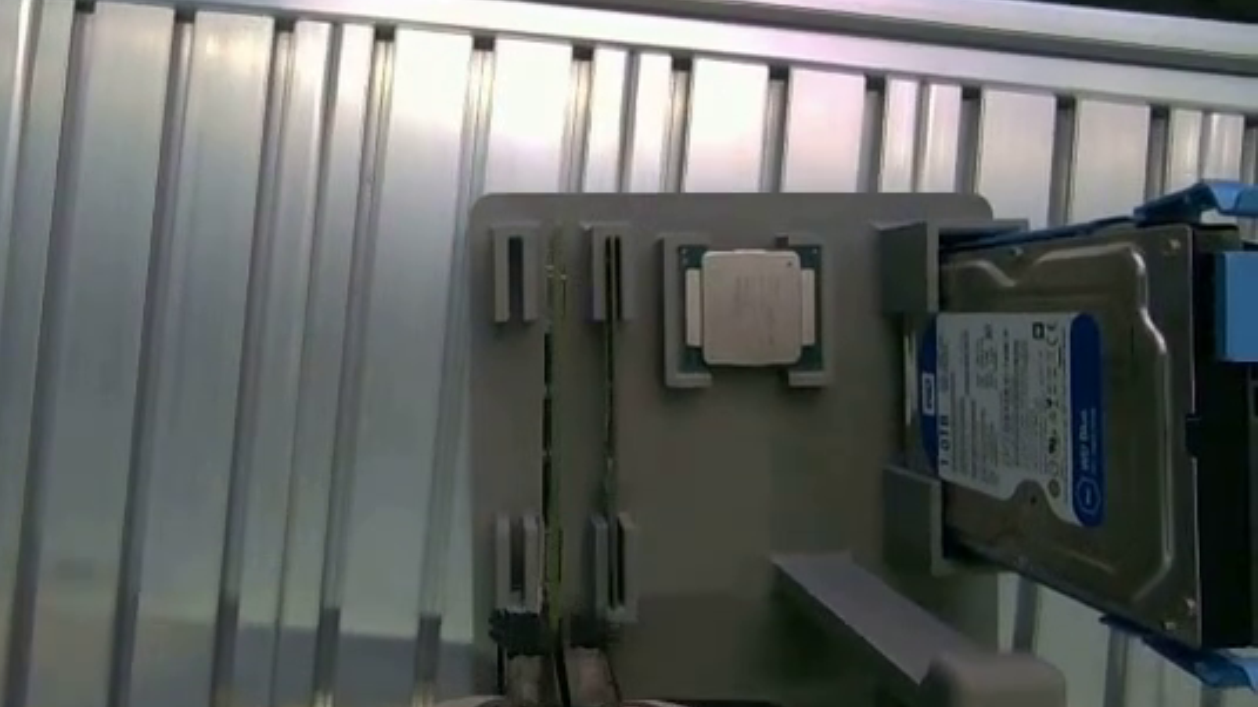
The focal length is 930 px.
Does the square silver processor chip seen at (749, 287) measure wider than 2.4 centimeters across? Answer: Yes
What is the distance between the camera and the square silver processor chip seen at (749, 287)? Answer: 348 millimeters
